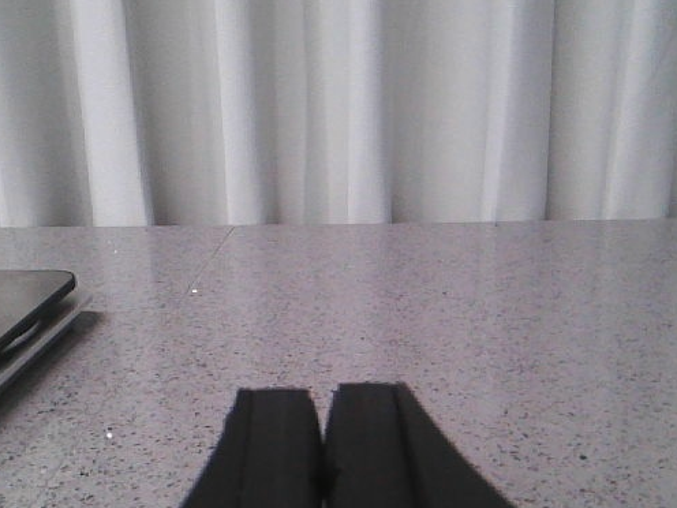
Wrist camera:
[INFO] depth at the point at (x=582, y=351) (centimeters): 41.8
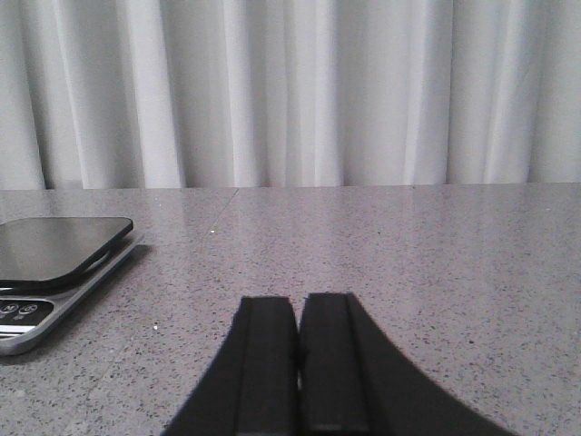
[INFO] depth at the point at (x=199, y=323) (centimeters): 33.9
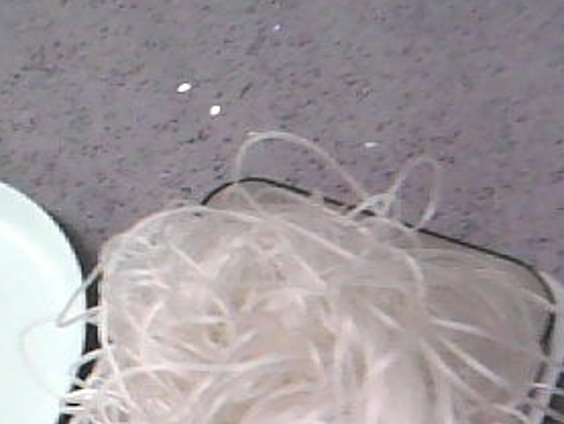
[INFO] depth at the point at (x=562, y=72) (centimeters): 44.9
